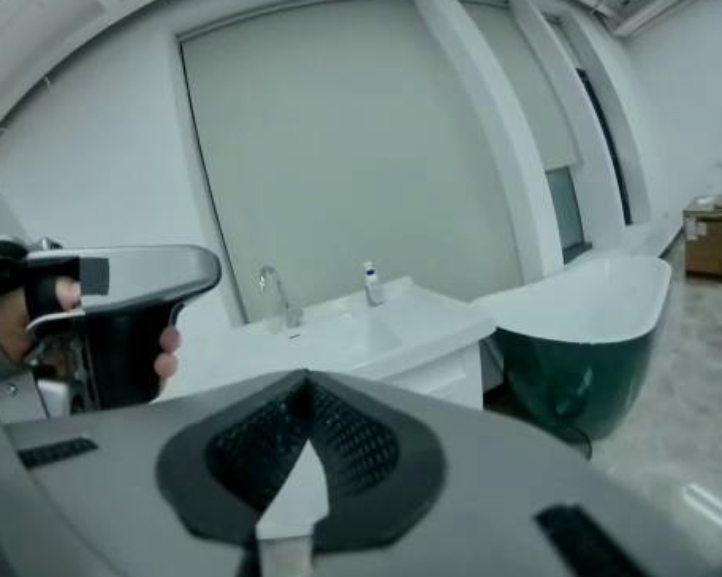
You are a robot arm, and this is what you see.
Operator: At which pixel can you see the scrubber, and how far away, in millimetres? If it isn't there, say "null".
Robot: null
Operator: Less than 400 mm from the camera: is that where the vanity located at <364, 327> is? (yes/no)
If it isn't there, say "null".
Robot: no
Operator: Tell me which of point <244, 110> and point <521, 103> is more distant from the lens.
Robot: Point <521, 103> is further away.
